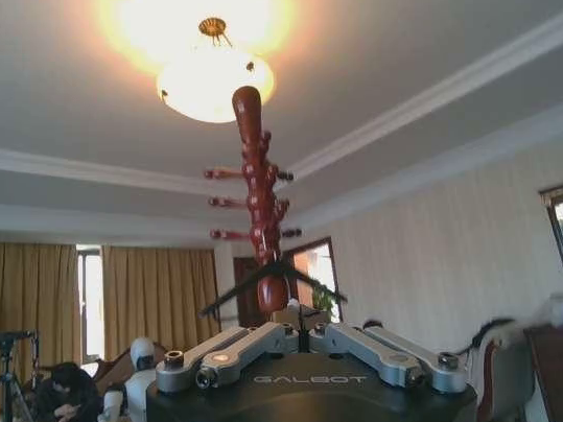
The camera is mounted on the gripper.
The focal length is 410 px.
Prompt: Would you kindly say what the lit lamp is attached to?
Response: The lit lamp is attached to the ceiling.

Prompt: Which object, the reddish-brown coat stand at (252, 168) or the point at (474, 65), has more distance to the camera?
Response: point at (474, 65)

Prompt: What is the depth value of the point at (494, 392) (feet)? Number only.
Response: 9.1

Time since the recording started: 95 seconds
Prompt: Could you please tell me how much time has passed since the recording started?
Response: 95 seconds

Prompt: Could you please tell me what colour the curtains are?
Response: Golden brown

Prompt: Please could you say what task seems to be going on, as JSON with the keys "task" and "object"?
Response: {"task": "reaching for or gripping an object", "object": "reddish-brown wooden stand with pegs"}

